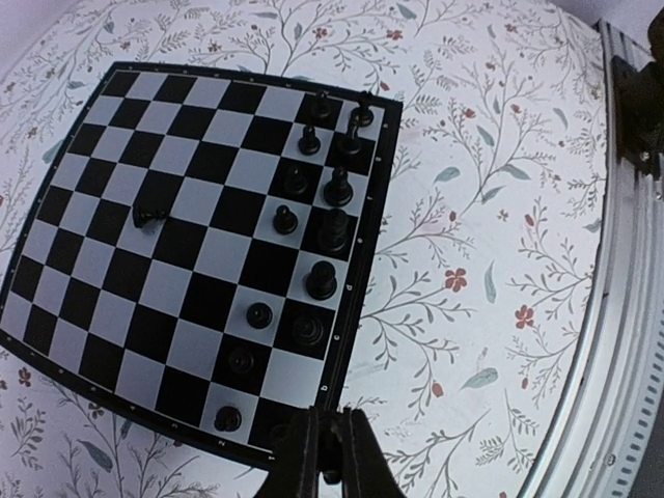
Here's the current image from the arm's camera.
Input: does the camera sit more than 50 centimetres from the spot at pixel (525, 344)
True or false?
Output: False.
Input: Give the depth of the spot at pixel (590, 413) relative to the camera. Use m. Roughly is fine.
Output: 0.21 metres.
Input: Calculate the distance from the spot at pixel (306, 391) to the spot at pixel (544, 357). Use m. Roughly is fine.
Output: 0.18 metres.
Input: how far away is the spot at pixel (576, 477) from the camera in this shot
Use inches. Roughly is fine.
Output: 8 inches.
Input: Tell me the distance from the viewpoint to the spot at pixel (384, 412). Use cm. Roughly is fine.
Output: 21 centimetres.
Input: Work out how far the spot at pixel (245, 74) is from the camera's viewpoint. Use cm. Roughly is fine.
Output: 27 centimetres.
